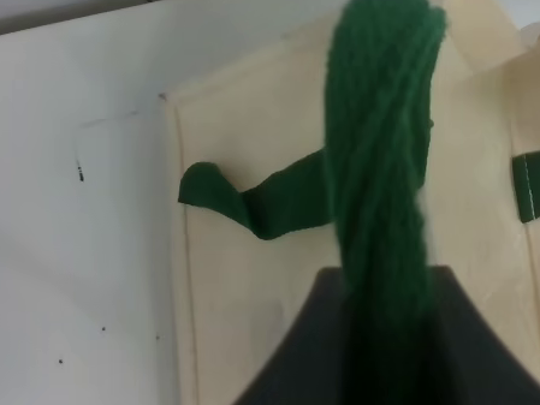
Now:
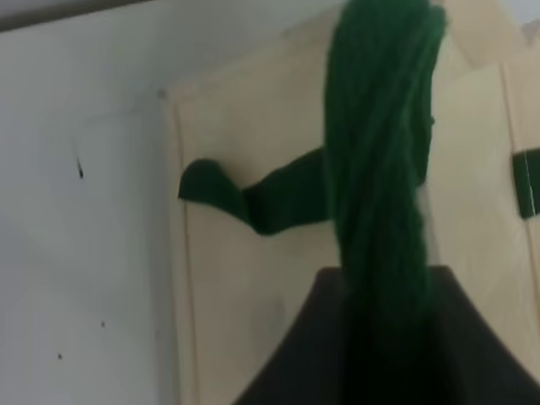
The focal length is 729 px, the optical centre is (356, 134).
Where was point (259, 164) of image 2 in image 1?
[258, 167]
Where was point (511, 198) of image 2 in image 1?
[511, 202]
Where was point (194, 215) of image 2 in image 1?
[194, 219]
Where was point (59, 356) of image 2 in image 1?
[59, 360]
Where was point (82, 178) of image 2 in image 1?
[82, 183]
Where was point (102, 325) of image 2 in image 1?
[102, 329]
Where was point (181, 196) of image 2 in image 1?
[180, 200]
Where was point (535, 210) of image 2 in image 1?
[535, 214]
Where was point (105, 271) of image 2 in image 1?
[105, 275]
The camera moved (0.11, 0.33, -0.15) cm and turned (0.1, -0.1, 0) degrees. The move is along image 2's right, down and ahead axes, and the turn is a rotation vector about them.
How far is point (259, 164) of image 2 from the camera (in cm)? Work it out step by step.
Match in image 1: (258, 167)
Lens distortion: small
Without the rotation = (258, 167) rotated by (-0.1, 0.1, 0) degrees = (259, 168)
Shift in y = 168 − 164 = 4 px, too small to triangulate
Depth by eye ≈ 47.5 cm
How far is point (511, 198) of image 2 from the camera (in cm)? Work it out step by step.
Match in image 1: (511, 202)
Lens distortion: small
Without the rotation = (511, 202) rotated by (-0.1, 0.1, 0) degrees = (512, 203)
Shift in y = 203 − 198 = 5 px, too small to triangulate
Depth by eye ≈ 47.8 cm
